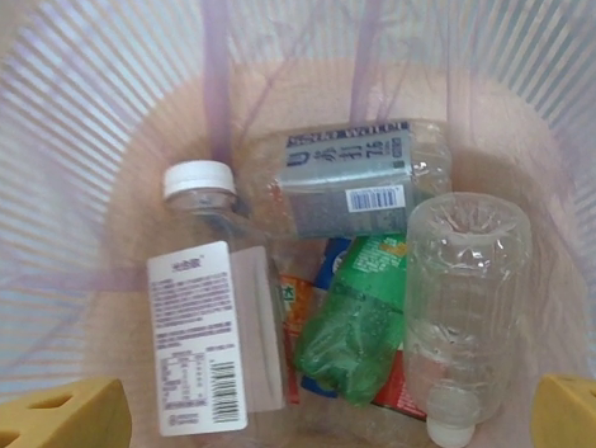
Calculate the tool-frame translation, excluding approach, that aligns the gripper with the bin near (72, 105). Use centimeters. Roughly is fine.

Left by 11 centimeters and up by 2 centimeters.

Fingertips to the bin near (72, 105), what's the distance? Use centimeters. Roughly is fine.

18 centimeters.

